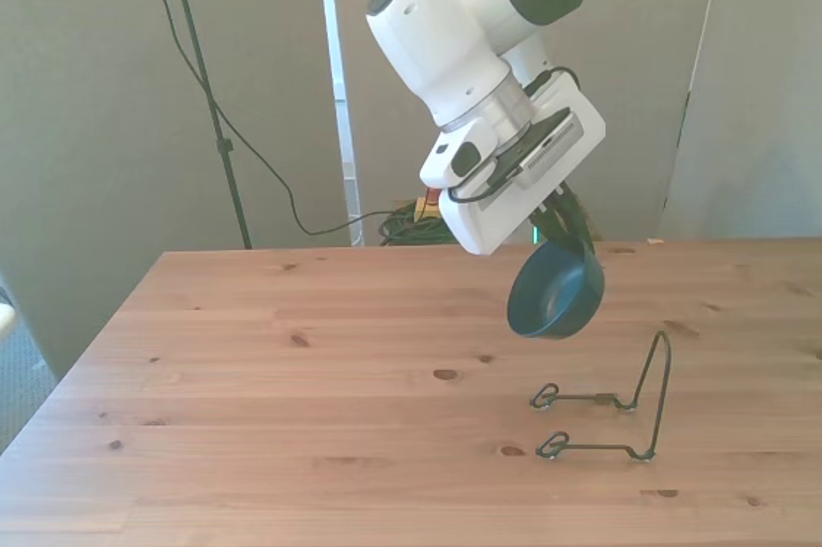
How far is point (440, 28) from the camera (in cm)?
50.1
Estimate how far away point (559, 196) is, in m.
0.603
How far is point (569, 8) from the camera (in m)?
0.530
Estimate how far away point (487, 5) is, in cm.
53.9
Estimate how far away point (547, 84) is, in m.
0.589
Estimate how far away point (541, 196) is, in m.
0.599
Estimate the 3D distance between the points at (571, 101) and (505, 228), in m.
0.147
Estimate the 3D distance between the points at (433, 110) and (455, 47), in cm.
6.4
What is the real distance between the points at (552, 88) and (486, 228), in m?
0.161
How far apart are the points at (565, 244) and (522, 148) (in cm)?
11.5
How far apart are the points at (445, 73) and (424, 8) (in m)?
0.056
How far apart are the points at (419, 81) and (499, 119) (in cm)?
8.2
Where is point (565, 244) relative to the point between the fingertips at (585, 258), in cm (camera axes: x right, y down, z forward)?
-2.8, -1.3, -2.1
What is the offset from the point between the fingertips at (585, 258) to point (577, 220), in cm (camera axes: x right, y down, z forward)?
-1.6, -3.9, -2.4
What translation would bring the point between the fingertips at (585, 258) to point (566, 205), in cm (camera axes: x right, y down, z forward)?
-2.9, -5.4, -3.1
